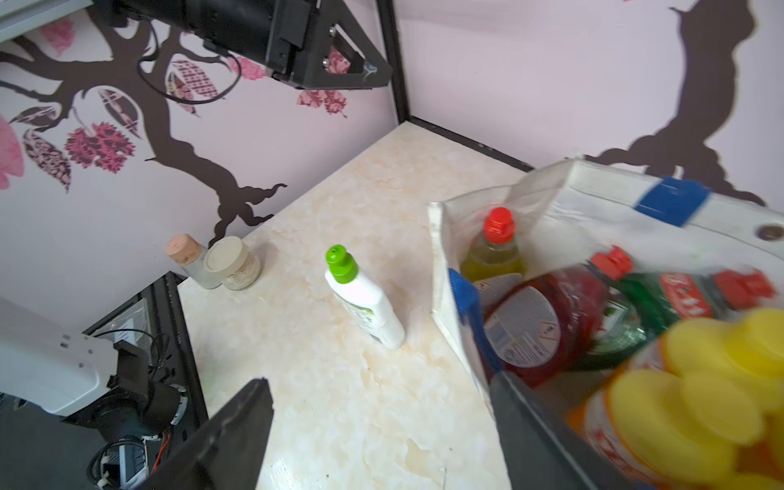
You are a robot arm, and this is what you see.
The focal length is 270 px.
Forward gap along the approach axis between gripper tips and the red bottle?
6.6 inches
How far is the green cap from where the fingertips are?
8.3 inches
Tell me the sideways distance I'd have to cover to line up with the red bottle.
right by 6.9 inches
